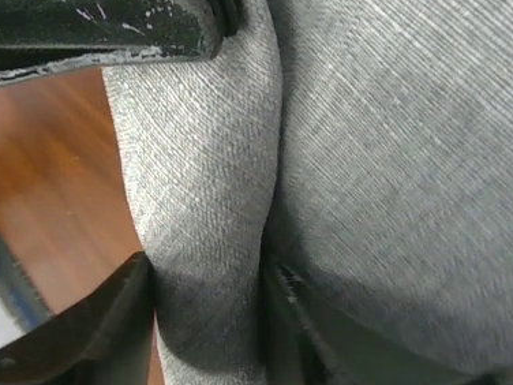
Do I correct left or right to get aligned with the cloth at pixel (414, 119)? right
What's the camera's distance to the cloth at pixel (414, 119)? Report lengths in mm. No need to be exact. 98 mm
